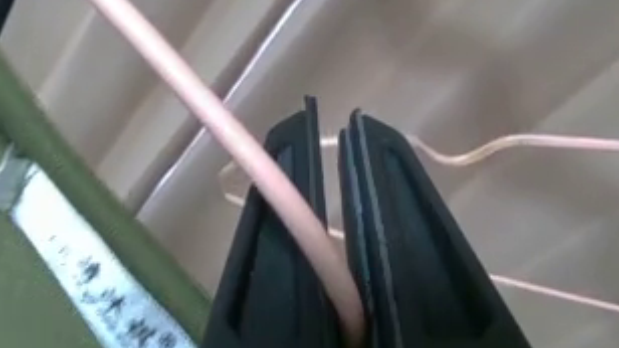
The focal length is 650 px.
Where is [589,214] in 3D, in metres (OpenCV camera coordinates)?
(0.257, 0.037, 0.611)

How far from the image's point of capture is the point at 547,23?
560 millimetres

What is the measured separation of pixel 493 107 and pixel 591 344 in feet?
0.855

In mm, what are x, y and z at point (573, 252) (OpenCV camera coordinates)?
(252, 75, 633)

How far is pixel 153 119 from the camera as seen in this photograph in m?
0.863

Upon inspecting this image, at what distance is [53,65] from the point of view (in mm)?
925

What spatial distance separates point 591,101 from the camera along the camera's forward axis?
1.867 ft

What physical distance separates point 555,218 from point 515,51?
165 mm

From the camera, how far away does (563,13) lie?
21.66 inches

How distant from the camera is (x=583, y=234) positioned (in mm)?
621

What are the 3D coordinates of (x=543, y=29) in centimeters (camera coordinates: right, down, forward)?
(20.0, -12.3, 56.4)

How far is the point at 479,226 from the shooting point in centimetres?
67.8

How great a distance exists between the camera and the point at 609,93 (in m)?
0.560

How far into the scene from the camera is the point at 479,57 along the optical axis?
0.602 metres
